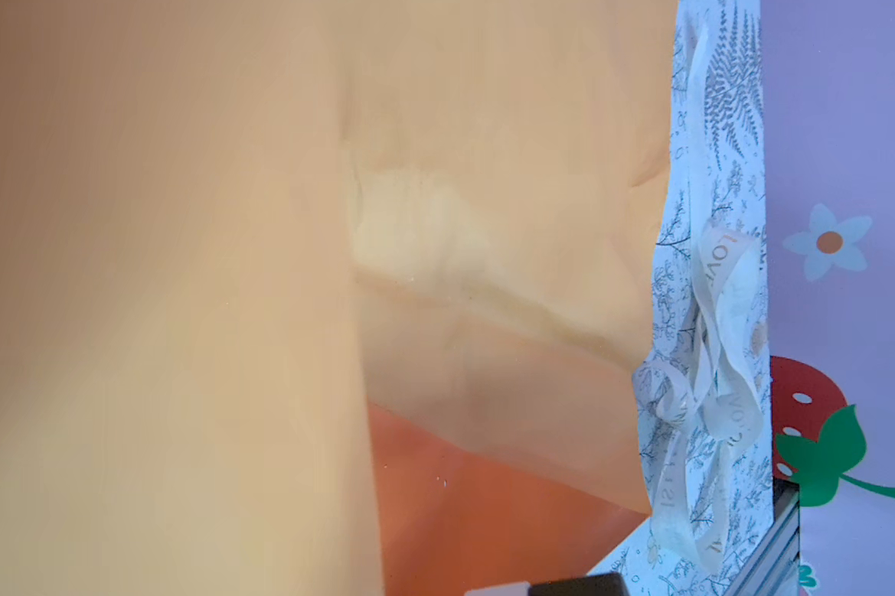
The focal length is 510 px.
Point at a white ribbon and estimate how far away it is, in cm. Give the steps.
Location: (714, 395)
Edge pixels: (697, 41), (709, 573)
Size in pixels = √((709 - 697)² + (573 - 41)²) = 532 px
Real size ≈ 35.2 cm
Depth = focal length · real size / size in pixels = 510 · 35.2 / 532 = 33.7 cm
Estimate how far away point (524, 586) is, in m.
0.154
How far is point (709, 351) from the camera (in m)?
0.357
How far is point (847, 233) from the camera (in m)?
0.440
